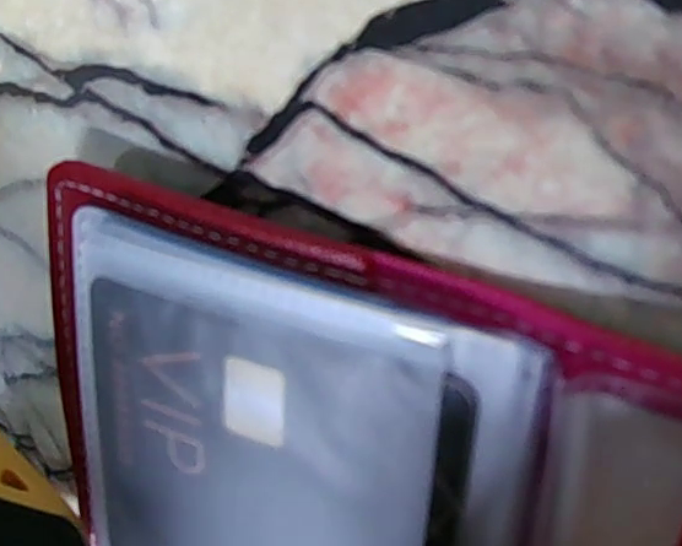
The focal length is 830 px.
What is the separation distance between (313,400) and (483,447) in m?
0.021

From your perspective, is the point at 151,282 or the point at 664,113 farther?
the point at 151,282

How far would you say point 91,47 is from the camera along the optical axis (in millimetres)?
121

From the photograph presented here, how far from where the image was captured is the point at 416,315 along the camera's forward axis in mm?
87

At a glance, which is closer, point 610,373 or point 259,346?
point 610,373

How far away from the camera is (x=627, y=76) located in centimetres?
7.4

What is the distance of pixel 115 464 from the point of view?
12.0 cm

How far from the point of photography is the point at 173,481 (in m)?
0.113

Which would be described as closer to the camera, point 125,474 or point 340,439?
point 340,439

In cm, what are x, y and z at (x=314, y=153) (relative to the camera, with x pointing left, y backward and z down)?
(0.3, -9.9, -1.4)

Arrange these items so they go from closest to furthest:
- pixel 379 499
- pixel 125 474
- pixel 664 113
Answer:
pixel 664 113 < pixel 379 499 < pixel 125 474

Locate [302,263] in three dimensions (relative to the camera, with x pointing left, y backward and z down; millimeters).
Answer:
(5, -97, -1)

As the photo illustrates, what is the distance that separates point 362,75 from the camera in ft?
0.302

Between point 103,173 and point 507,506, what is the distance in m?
0.071

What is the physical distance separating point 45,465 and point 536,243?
0.123 meters

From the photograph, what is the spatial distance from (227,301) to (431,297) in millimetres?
25

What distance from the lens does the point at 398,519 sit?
0.094 m

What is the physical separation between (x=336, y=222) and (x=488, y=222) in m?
0.020

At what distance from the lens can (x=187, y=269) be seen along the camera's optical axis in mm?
101

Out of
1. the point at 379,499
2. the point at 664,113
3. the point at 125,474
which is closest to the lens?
the point at 664,113

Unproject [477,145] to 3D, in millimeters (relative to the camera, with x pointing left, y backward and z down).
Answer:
(-14, -85, -13)

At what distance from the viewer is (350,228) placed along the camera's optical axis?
0.322 feet
